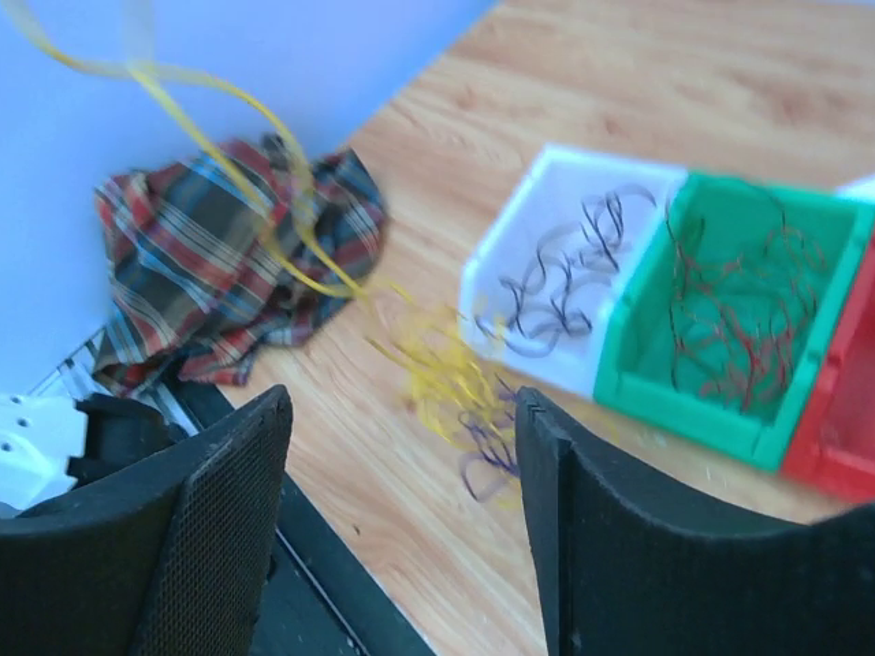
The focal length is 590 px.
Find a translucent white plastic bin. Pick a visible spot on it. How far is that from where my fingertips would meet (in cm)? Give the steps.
Where the fingertips would meet: pixel (404, 402), depth ~ 14.9 cm
Translucent white plastic bin: pixel (543, 226), depth ~ 50.5 cm
Forward = object depth - fingertip depth = 50.5 - 14.9 = 35.6 cm
Right of the fingertips ~ 10.5 cm
Down from the fingertips ~ -10.4 cm
Straight-line distance = sqrt(forward**2 + right**2 + down**2) = sqrt(35.6**2 + 10.5**2 + (-10.4)**2) = 38.5 cm
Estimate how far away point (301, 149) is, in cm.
74.9
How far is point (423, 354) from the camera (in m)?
0.525
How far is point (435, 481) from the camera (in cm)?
45.7
